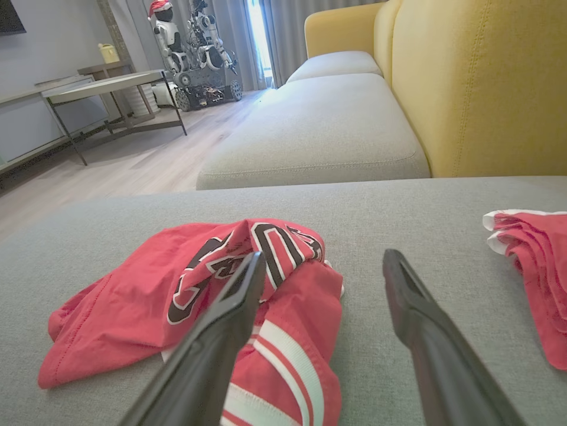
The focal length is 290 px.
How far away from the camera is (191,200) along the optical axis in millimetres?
509

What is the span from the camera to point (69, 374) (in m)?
0.244

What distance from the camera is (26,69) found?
2386mm

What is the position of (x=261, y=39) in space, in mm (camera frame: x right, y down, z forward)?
(-242, -1990, 3534)

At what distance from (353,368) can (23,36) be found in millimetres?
3283

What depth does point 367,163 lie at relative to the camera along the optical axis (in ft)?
2.048

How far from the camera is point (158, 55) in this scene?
366.7 centimetres

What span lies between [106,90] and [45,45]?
1080mm

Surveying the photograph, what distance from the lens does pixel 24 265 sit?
42.8 cm

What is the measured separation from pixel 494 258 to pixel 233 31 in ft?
12.814

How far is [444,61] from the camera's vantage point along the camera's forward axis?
21.58 inches

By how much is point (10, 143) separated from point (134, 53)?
1.896 meters

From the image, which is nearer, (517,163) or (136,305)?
(136,305)

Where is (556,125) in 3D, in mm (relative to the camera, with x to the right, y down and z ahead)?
(469, -155, 448)

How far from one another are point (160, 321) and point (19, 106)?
8.457 ft

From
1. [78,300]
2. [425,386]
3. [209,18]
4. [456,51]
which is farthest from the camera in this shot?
[209,18]

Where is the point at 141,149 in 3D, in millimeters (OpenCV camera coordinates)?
(-1024, -457, 2288)

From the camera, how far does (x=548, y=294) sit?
0.587 ft

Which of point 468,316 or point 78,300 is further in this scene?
point 78,300

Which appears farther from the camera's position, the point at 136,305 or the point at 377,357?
the point at 136,305

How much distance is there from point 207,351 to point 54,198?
2.098 metres

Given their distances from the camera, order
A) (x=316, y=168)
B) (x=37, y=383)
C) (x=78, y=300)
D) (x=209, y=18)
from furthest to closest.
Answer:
1. (x=209, y=18)
2. (x=316, y=168)
3. (x=78, y=300)
4. (x=37, y=383)

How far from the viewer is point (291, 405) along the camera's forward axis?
149mm
